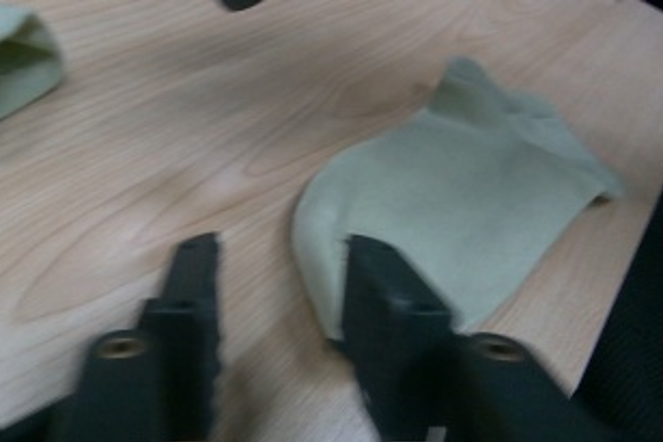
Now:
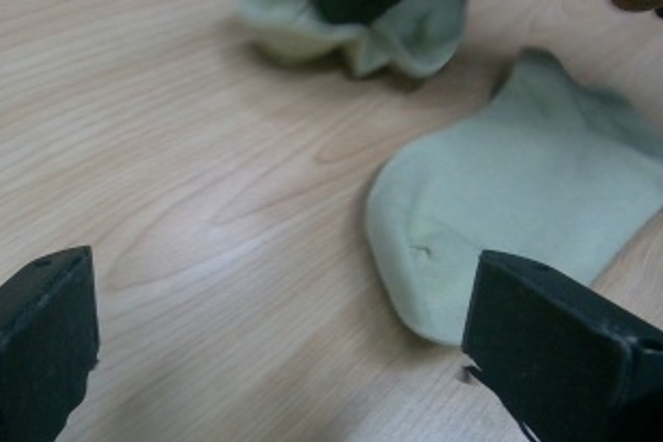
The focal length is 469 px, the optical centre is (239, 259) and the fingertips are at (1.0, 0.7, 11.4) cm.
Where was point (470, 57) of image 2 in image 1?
[398, 68]
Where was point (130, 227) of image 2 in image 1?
[44, 252]
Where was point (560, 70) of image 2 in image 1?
[486, 78]
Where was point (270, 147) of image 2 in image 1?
[196, 161]
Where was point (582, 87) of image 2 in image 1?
[507, 94]
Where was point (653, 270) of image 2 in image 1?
[577, 271]
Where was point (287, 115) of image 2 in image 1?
[214, 127]
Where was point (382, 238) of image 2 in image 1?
[308, 253]
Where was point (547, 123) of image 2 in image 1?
[475, 130]
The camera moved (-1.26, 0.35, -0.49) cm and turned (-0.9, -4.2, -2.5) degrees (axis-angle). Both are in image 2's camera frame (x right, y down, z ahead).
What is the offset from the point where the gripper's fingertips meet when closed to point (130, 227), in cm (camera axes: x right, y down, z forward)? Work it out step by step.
In image 1: (44, 252)
Lens distortion: small
With the camera's turn undone = (44, 252) rotated by (0.9, 4.2, 2.5) degrees = (84, 237)
Parallax in x = 84 - 130 = -46 px
Pixels from centre = 84 - 239 = -155 px
Depth = (focal length × move right - pixels from centre × move ahead) / parallax = (469 × (-1.26) - (-155) × (-0.49)) / (-46) = (-590.94 - 75.95) / (-46) = -666.89 / (-46) = 14.5 cm
Right of the camera = (x - centre x) × depth / focal length = (130 - 239) × 14.5 / 469 = -3.4 cm
Down from the camera = (y - centre y) × depth / focal length = (227 - 259) × 14.5 / 469 = -1.0 cm
From the fingertips = (right, down, depth) - fingertips = (-3.4, -1.0, 14.5) - (1.0, 0.7, 11.4) = (-4.4, -1.7, 3.1) cm
Would closing now pinch that exact spot? no
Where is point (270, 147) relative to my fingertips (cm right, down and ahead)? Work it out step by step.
In image 1: (196, 161)
Lens distortion: small
With the camera's turn undone = (196, 161) rotated by (0.9, 4.2, 2.5) degrees = (235, 153)
Parallax in x = 235 - 270 = -35 px
Pixels from centre = 235 - 239 = -4 px
Depth = (focal length × move right - pixels from centre × move ahead) / parallax = (469 × (-1.26) - (-4) × (-0.49)) / (-35) = (-590.94 - 1.96) / (-35) = -592.9 / (-35) = 16.9 cm
Right of the camera = (x - centre x) × depth / focal length = (270 - 239) × 16.9 / 469 = 1.1 cm
Down from the camera = (y - centre y) × depth / focal length = (147 - 259) × 16.9 / 469 = -4.0 cm
From the fingertips = (right, down, depth) - fingertips = (1.1, -4.0, 16.9) - (1.0, 0.7, 11.4) = (0.1, -4.7, 5.5) cm
Would closing now pinch that exact spot? no
